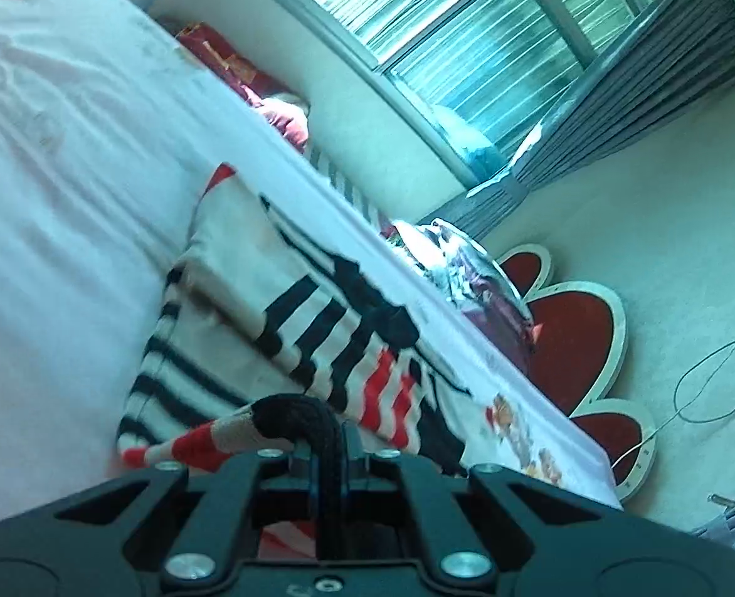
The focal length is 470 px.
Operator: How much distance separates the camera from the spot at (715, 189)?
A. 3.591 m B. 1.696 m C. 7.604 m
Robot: B.
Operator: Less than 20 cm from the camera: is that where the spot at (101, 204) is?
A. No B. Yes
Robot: A.
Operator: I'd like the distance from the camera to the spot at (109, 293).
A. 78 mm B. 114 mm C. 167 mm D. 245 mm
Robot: D.
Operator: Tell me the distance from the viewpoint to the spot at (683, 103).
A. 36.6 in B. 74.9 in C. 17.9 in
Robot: B.
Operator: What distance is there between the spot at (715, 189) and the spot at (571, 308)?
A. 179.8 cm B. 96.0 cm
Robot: B.
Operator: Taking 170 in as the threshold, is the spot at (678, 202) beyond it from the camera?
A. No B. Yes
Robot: A.
